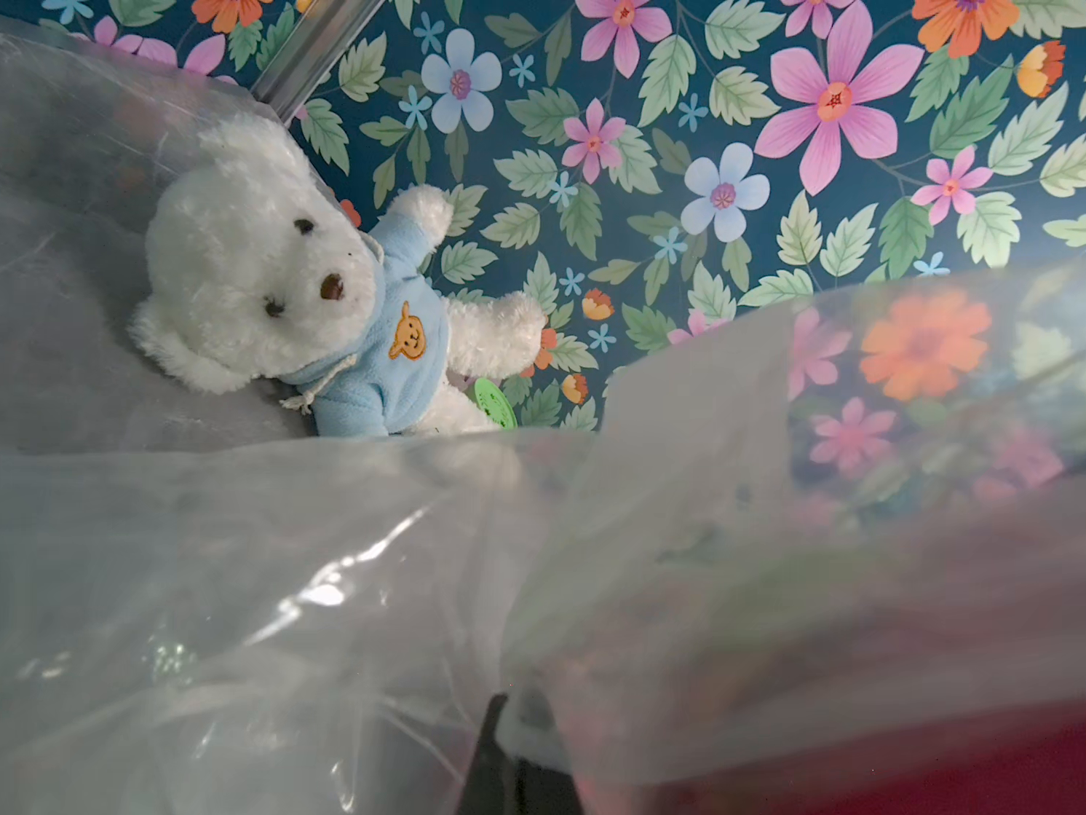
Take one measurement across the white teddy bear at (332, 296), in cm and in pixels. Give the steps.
True size ≈ 28.1 cm
Edge pixels: (152, 222), (518, 372)
Size in the image = sqrt((518 - 152)^2 + (372 - 222)^2) = 396 px
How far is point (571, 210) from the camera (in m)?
0.552
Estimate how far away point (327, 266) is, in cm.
27.3
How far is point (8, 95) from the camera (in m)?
0.277
